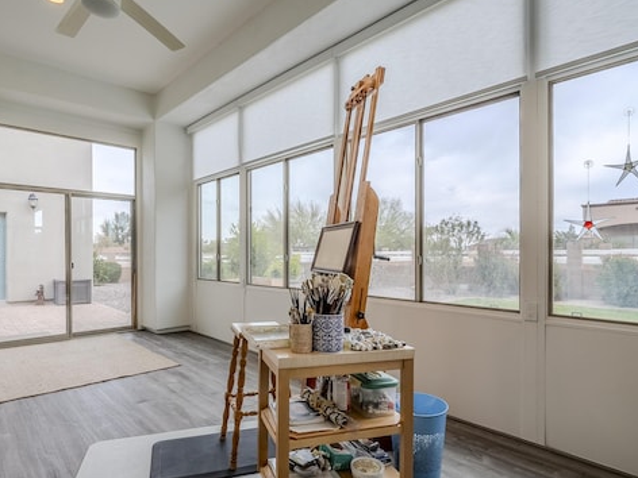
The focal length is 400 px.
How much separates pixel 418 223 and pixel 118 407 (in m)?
2.85

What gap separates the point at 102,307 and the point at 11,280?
121 centimetres

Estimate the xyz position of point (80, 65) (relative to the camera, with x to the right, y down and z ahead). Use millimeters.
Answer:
(-3012, -2185, 4973)

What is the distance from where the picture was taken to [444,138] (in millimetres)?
3234

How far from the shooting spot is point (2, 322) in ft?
16.4

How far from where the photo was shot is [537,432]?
2578 millimetres

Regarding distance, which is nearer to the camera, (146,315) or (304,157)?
(304,157)

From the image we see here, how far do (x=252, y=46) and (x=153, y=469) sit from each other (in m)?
3.79

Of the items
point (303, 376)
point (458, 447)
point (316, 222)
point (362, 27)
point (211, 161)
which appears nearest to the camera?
point (303, 376)

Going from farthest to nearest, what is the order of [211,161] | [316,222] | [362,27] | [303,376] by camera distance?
[211,161]
[316,222]
[362,27]
[303,376]

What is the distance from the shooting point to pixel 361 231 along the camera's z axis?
2192 millimetres

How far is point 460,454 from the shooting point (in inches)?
98.4

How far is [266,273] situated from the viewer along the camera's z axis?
498 cm

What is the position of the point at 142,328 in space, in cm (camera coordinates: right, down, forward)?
(-281, 143, 620)

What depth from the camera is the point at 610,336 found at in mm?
2343

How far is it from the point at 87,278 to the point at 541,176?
5824mm

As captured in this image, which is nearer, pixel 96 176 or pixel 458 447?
pixel 458 447

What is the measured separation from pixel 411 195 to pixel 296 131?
165cm

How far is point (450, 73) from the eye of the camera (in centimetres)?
311

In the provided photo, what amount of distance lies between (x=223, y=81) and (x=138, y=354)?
340 cm

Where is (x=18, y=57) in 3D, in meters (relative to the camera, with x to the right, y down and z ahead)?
(-3.63, -2.19, 4.72)

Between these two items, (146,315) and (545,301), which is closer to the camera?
(545,301)

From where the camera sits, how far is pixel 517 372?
8.75 ft
